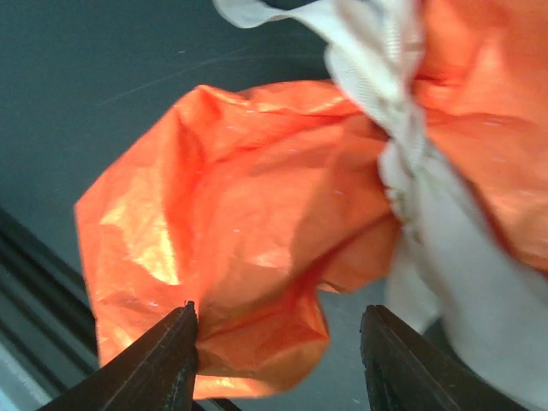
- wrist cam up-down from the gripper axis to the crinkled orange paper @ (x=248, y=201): up by 1.0 inches
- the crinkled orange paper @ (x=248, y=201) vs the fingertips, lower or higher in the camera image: higher
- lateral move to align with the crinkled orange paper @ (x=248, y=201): left by 0.4 inches
